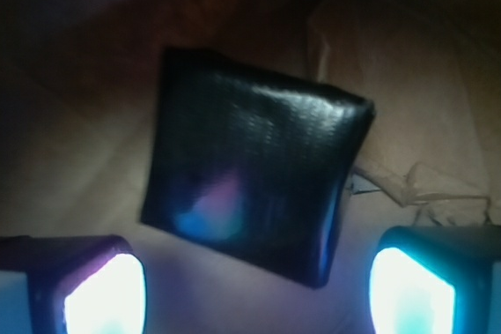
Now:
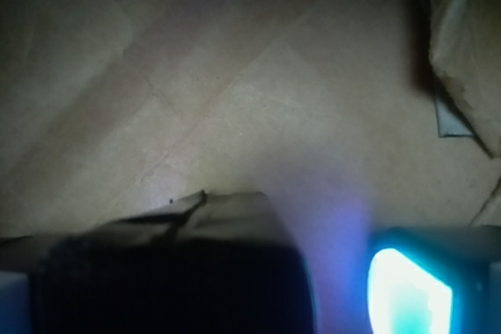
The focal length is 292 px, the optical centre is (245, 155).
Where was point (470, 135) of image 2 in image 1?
[379, 189]
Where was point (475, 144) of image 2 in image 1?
[385, 197]
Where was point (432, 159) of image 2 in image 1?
[349, 213]
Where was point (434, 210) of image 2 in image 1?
[356, 253]
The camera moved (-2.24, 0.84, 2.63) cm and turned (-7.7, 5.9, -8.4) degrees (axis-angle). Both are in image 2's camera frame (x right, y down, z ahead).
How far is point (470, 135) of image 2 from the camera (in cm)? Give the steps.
Same point in image 1: (379, 189)
Lens distortion: too large to triangulate
Estimated depth ≈ 6.4 cm
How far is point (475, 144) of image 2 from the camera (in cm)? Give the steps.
Same point in image 1: (385, 197)
Lens distortion: too large to triangulate
Estimated depth ≈ 6.4 cm
